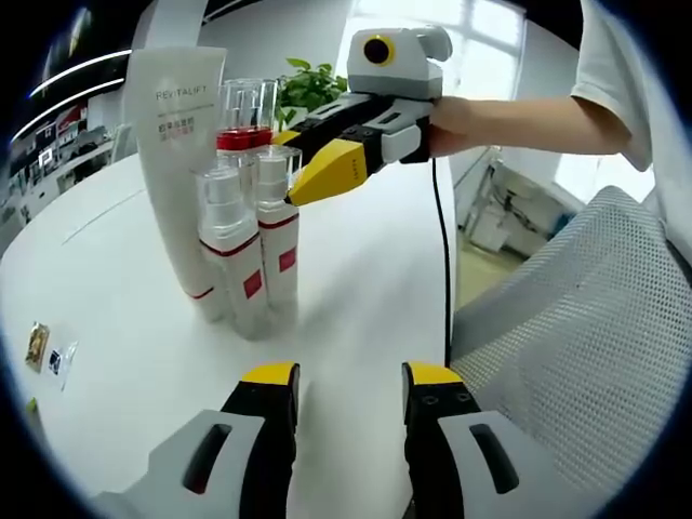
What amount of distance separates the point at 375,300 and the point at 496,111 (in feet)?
0.697

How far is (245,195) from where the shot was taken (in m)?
0.100

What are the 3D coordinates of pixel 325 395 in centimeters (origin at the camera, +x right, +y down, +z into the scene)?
(-1.7, 8.9, 13.1)

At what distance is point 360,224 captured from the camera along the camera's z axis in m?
0.312

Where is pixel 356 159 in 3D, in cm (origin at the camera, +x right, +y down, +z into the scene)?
(0.3, -5.5, 11.9)

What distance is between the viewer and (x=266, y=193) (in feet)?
0.367

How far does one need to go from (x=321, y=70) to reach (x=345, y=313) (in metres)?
1.009

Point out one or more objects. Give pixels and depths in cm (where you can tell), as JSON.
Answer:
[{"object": "tall white tube", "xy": [173, 162], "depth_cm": 8.2}, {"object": "red band", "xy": [243, 140]}, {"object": "grey mesh chair", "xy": [584, 324]}, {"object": "white table", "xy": [357, 281], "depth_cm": 22.2}, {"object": "potted plant", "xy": [314, 92], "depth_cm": 65.5}]

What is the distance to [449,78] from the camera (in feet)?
4.895

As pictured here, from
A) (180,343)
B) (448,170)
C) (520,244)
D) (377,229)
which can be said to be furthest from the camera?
(520,244)

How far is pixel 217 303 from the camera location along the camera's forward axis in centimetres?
14.2

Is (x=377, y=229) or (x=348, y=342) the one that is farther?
(x=377, y=229)

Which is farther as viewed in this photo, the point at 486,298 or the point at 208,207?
the point at 486,298

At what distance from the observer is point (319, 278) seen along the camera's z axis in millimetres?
218

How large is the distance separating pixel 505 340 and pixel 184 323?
261 mm

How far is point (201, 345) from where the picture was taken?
5.36 inches

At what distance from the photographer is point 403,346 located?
0.172 m

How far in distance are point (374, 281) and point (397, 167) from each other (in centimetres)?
51.9
